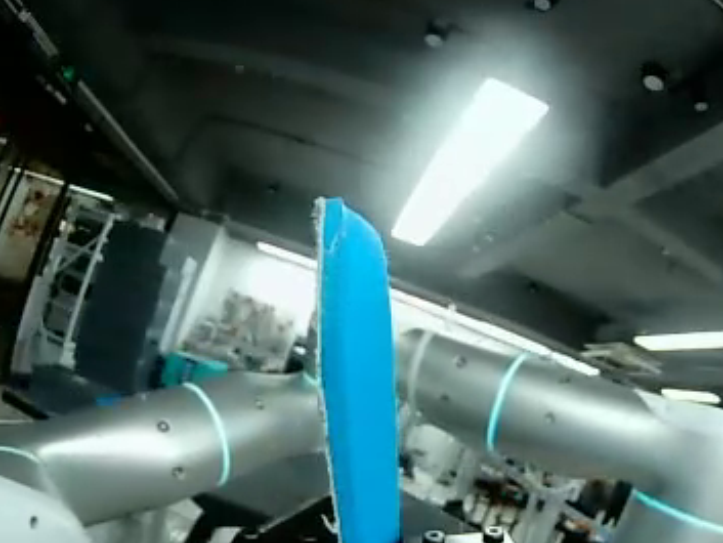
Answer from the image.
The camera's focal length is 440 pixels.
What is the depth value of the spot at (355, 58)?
92.5 in
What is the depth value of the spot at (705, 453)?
9.8 in
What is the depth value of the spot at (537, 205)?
115.2 in
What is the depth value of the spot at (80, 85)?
114.5 in
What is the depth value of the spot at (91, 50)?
100.9 in
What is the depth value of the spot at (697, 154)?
61.6 in
